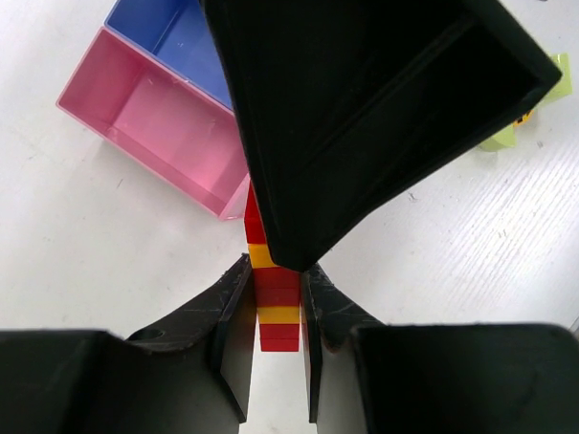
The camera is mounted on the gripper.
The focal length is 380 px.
estimated depth of the surface at (143, 232) ... 0.37 meters.
closest to lens, the surface at (5, 110) or the surface at (299, 179) ... The surface at (299, 179).
the surface at (17, 204) camera range ... 0.38 meters.
